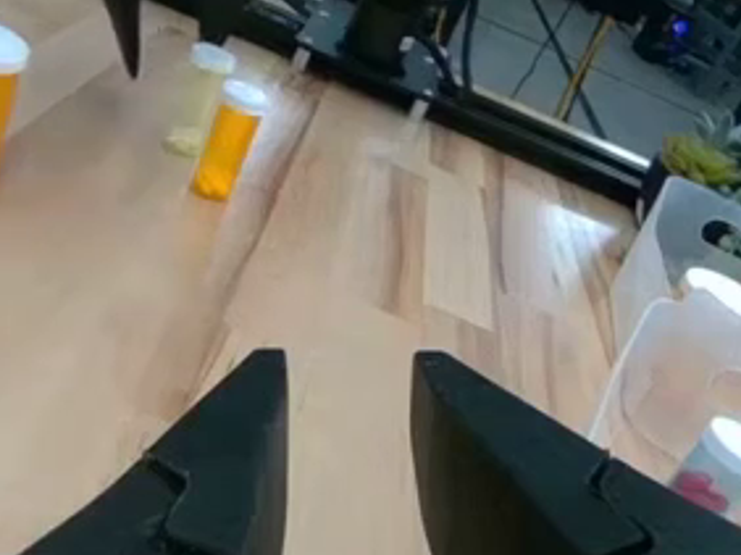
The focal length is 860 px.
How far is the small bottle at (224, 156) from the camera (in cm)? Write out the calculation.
True size ≈ 6.6 cm
Opposite edges: (211, 198), (248, 86)
Size in pixels = √((248 − 211)² + (198 − 86)²) = 118 px
Distance = focal length × true size / size in pixels = 860 × 6.6 / 118 = 48.1 cm
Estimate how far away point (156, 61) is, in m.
0.62
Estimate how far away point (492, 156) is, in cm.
73.0
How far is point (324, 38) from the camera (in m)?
0.75
